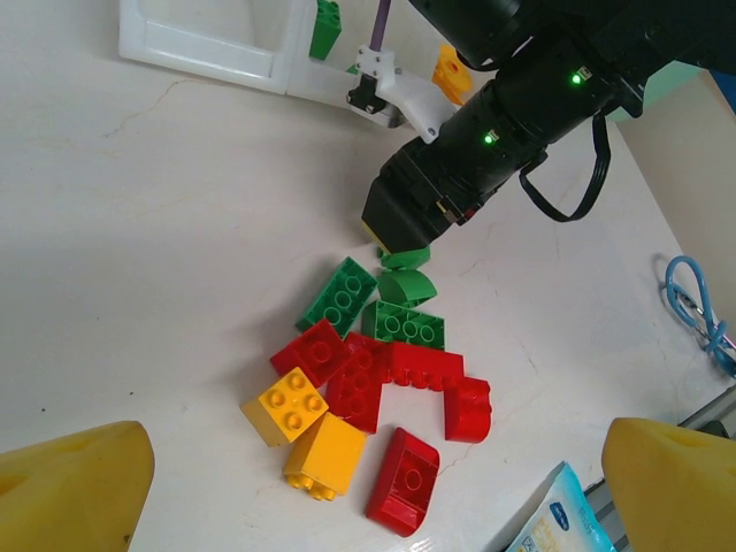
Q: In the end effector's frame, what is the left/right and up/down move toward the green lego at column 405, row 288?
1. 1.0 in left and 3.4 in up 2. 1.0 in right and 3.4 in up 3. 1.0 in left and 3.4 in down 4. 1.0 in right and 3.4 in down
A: 4
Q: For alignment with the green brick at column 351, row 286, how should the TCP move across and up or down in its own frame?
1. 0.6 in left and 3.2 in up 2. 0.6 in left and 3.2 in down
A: 2
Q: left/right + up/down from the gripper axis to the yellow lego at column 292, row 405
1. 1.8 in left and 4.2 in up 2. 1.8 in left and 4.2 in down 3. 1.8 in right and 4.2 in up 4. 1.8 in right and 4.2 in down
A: 2
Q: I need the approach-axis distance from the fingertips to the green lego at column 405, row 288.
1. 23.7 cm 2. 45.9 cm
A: 1
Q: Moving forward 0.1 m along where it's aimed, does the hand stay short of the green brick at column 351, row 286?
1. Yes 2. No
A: 1
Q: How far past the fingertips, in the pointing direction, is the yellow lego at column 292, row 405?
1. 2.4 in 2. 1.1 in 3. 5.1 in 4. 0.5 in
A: 3
